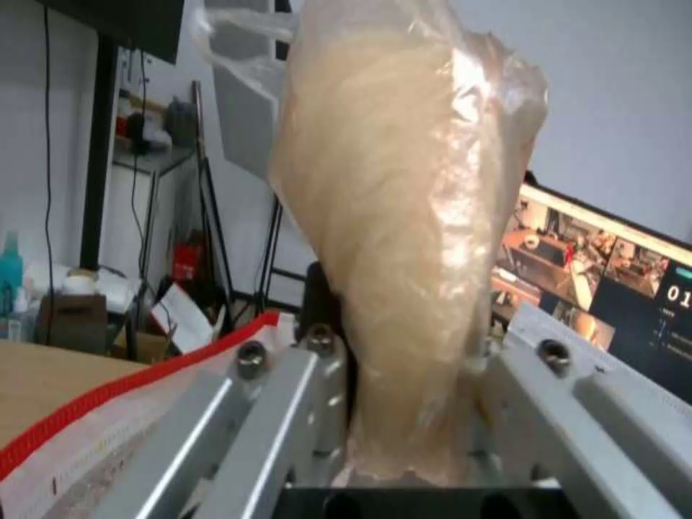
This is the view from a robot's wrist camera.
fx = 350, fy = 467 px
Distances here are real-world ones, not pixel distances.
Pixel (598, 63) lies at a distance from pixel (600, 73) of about 6.7 cm.
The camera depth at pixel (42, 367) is 55.8 cm.
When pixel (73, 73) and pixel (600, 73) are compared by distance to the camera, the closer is pixel (73, 73).
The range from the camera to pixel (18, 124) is 86.0 cm.
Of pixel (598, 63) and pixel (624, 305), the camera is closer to pixel (624, 305).
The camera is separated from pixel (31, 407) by 49.4 cm.
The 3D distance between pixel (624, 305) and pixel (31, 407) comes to 139.3 cm.
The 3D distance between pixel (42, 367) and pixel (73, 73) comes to 81.4 cm.
